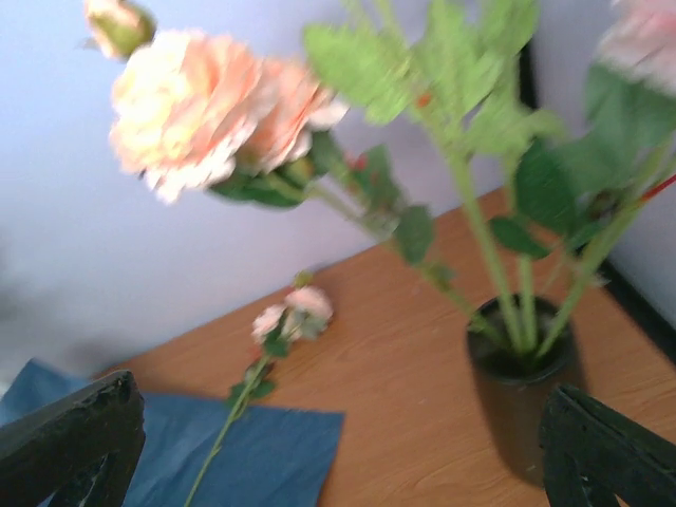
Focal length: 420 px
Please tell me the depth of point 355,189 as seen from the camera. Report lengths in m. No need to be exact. 0.24 meters
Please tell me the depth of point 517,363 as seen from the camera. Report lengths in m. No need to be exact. 0.30 meters
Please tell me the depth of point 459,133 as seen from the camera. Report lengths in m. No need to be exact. 0.22 meters
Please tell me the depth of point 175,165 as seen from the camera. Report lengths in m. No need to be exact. 0.18 meters
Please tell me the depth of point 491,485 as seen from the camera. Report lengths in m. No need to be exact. 0.41 meters
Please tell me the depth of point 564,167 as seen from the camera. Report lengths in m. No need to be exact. 0.17 meters
